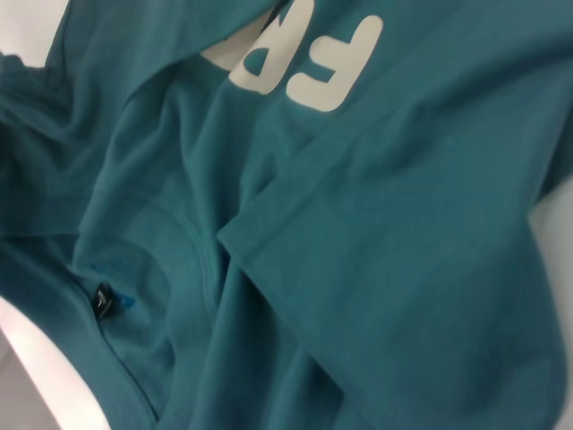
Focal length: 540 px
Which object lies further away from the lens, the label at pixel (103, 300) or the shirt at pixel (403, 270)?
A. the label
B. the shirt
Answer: A
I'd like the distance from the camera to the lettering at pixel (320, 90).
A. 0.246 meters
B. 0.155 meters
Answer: A
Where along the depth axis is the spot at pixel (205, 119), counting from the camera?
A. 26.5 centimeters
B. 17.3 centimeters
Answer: A
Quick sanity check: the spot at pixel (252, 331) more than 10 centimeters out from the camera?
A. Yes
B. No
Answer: A
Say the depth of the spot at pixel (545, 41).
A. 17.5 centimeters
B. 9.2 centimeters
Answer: A
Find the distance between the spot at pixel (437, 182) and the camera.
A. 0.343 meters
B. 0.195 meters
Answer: B
